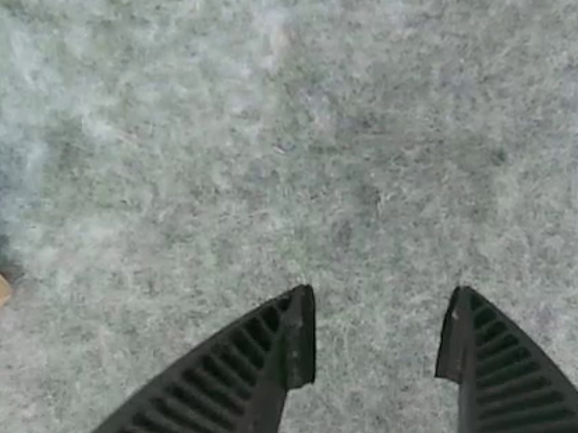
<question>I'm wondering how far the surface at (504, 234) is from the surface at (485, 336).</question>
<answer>0.059 metres</answer>
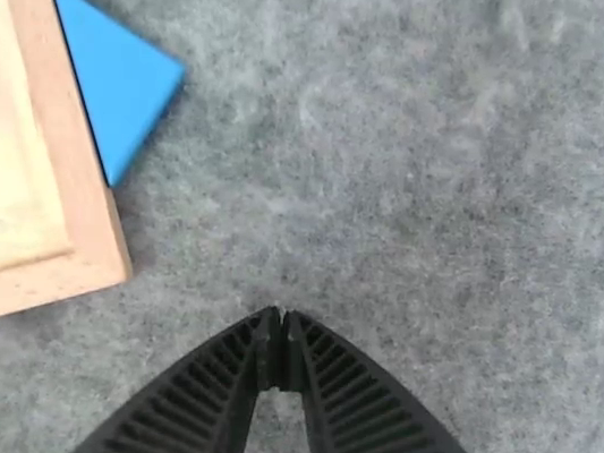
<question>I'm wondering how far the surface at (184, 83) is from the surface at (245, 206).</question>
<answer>0.036 metres</answer>
